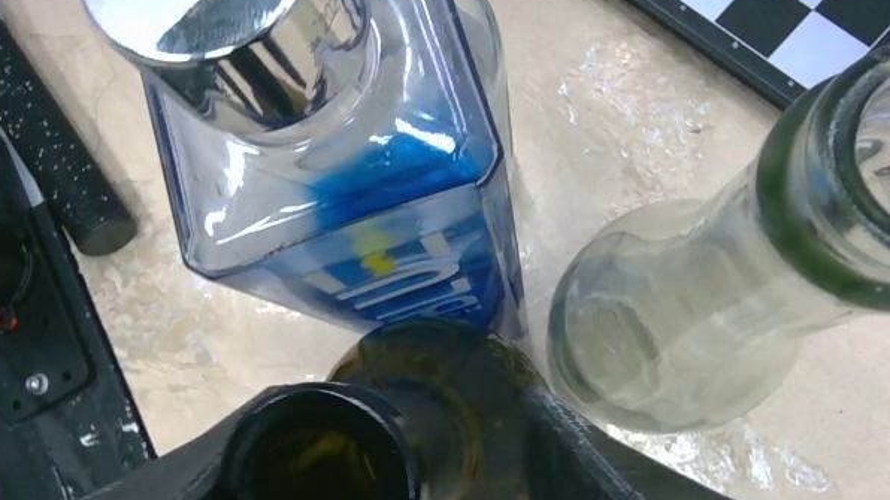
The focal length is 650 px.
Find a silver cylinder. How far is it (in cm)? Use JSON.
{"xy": [239, 24], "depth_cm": 7.7}
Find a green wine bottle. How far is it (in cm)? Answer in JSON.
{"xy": [371, 467], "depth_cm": 9.2}
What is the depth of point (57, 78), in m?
0.46
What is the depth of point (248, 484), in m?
0.09
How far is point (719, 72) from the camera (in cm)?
36.9
